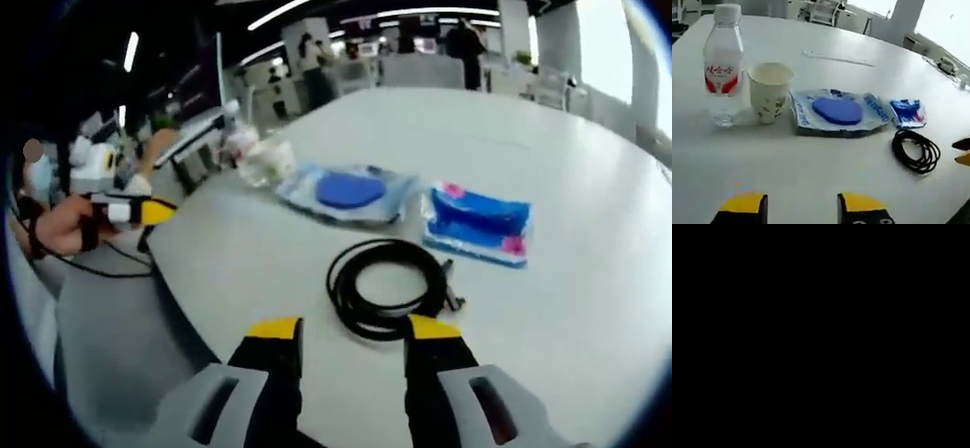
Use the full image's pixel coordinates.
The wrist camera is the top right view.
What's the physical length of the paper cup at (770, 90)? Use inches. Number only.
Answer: 3.9
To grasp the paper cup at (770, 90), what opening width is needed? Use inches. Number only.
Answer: 2.2
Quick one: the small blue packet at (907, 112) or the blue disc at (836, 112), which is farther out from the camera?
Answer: small blue packet
